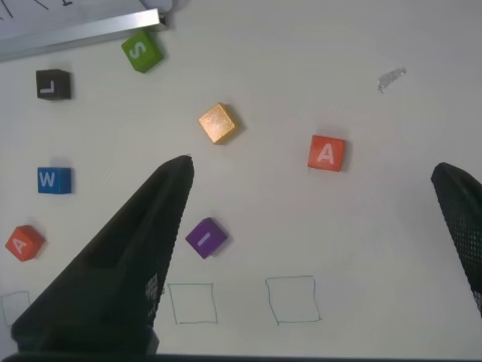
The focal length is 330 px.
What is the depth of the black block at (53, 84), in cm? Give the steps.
True span: about 3.2 cm
Edges: (53, 69), (53, 100)
Span in pixels = 100 - 69 = 31 px
Depth = focal length * true span / span in pixels = 330 * 3.2 / 31 = 34.1 cm
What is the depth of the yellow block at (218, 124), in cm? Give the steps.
True span: about 3.1 cm
Edges: (209, 111), (227, 137)
Span in pixels = sqrt((227 - 209)^2 + (137 - 111)^2) = 32 px
Depth = focal length * true span / span in pixels = 330 * 3.1 / 32 = 32.0 cm
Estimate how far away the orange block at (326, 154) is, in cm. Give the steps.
True span: about 2.9 cm
Edges: (324, 169), (329, 137)
Span in pixels = sqrt((329 - 324)^2 + (169 - 137)^2) = 32 px
Depth = focal length * true span / span in pixels = 330 * 2.9 / 32 = 29.9 cm
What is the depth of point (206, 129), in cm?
31.9
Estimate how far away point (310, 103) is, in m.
0.316
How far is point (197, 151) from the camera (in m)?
0.340
